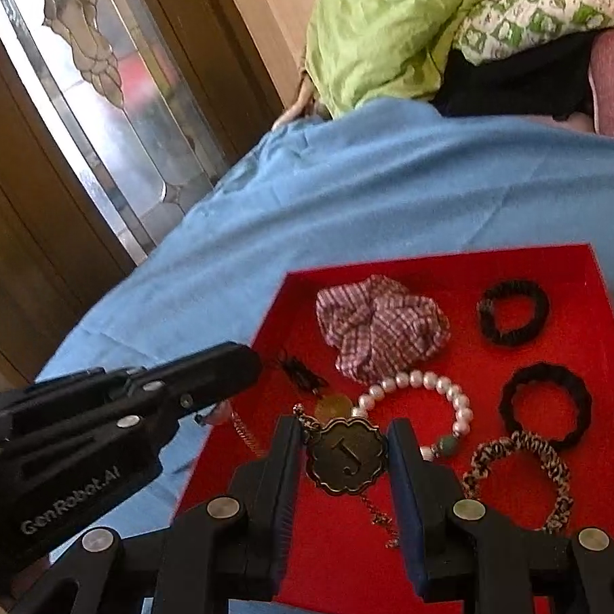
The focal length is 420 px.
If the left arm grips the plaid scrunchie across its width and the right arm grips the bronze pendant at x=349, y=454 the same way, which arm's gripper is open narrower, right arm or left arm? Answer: right arm
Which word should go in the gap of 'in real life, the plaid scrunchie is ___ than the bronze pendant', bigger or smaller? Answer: bigger
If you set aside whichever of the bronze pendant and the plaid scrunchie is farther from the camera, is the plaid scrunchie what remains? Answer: no
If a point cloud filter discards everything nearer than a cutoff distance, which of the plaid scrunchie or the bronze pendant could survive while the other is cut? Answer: the plaid scrunchie
